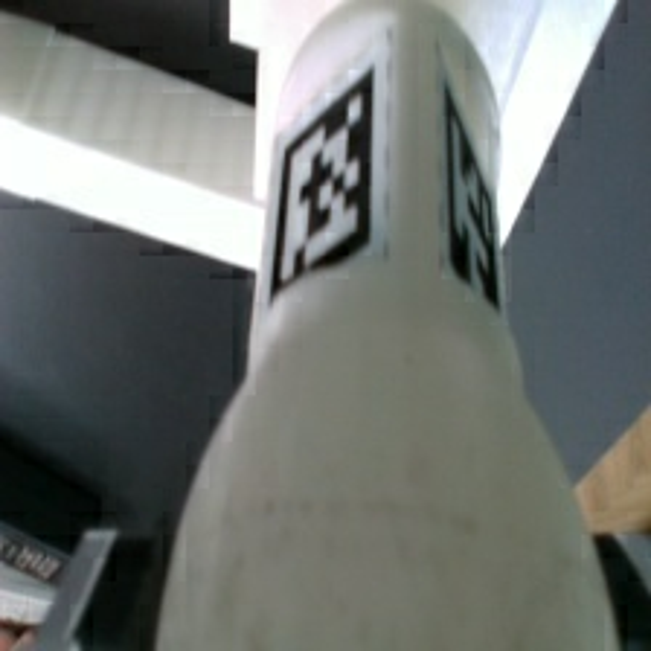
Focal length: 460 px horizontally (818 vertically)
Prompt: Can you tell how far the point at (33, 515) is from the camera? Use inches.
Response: 13 inches

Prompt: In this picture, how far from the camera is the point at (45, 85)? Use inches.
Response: 7 inches

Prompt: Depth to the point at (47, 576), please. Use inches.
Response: 15 inches

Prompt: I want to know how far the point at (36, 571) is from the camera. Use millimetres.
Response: 364 millimetres

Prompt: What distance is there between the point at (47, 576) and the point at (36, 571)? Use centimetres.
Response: 1 centimetre

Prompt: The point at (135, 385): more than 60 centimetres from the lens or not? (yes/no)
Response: no

